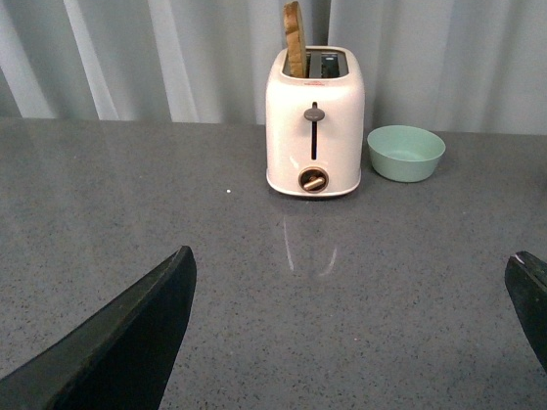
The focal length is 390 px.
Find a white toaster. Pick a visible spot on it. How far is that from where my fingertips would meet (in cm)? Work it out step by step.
Where the fingertips would meet: at (347, 262), depth: about 10.2 cm
White toaster: at (314, 113), depth: about 44.6 cm
Forward = object depth - fingertip depth = 44.6 - 10.2 = 34.4 cm
Right of the fingertips: about -0.7 cm
Down from the fingertips: about -9.7 cm
Total distance = sqrt(forward^2 + right^2 + down^2) = sqrt(34.4^2 + (-0.7)^2 + (-9.7)^2) = 35.7 cm
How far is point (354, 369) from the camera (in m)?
0.33
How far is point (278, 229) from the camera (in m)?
0.49
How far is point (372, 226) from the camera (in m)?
0.50
